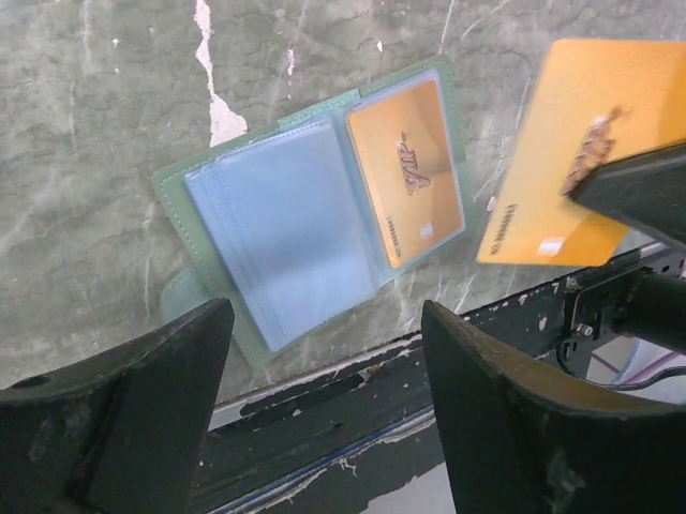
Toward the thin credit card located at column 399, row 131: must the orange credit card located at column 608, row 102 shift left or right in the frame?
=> Left
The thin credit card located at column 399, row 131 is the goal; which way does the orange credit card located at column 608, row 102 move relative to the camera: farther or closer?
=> Farther
